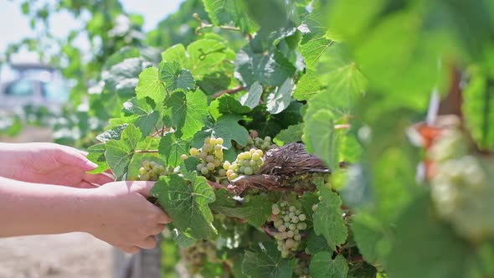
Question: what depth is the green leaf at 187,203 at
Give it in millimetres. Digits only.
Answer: 1405

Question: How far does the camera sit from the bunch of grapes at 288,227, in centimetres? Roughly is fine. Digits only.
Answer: 145

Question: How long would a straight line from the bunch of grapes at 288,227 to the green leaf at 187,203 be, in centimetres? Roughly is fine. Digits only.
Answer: 17

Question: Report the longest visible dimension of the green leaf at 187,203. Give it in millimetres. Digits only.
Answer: 116

